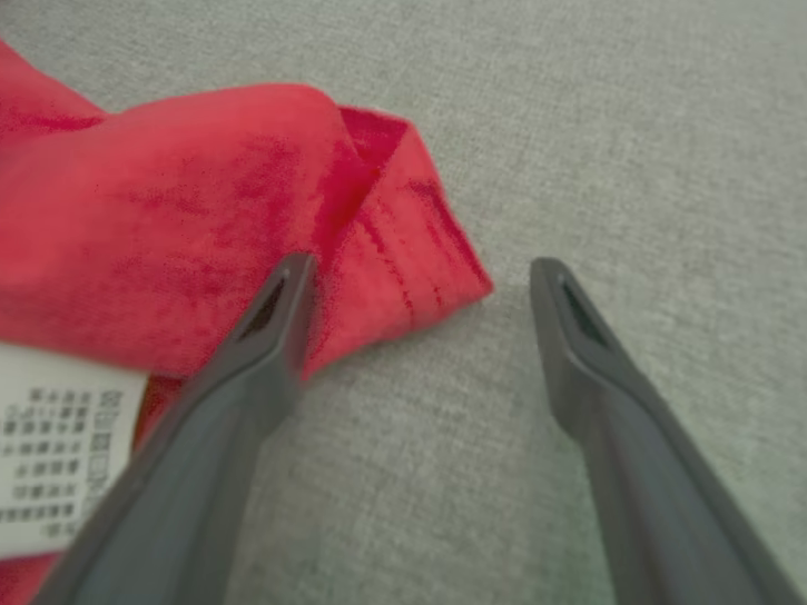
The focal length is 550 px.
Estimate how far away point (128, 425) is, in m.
0.082
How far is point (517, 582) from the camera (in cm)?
8.1
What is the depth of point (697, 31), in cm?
18.2
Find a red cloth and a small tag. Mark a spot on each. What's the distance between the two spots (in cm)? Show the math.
Red cloth: pixel (61, 237), depth ≈ 7.7 cm
Small tag: pixel (37, 409), depth ≈ 7.4 cm
Gap across the image ≈ 2.4 cm
Depth gap = 7.7 − 7.4 = 0.3 cm
Distance = √(gap across the image² + depth gap²) = √(2.4² + 0.3²) = 2.4 cm
